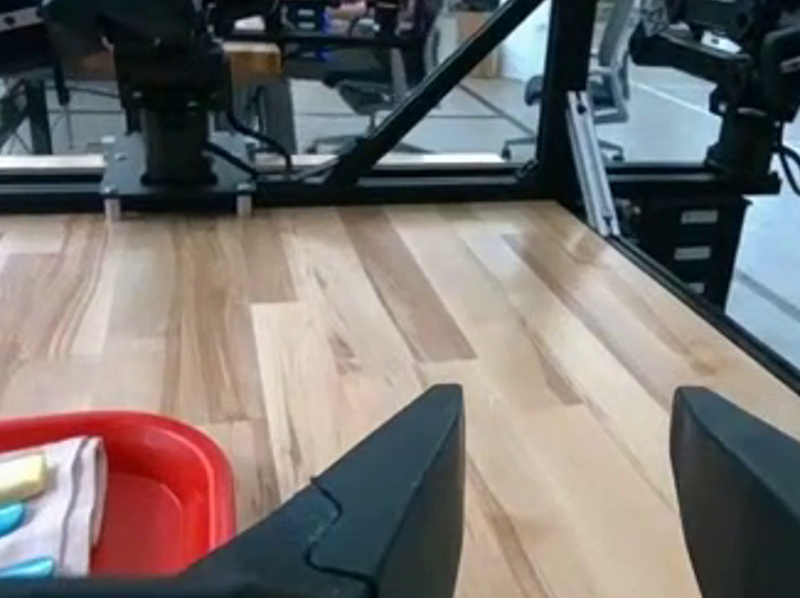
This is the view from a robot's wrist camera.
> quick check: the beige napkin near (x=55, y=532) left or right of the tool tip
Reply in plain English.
Easy: left.
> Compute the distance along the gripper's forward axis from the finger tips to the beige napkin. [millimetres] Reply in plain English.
Roughly 164 millimetres ahead of the tips.
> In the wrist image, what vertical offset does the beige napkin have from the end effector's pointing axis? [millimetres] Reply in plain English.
I'd say 142 millimetres down.
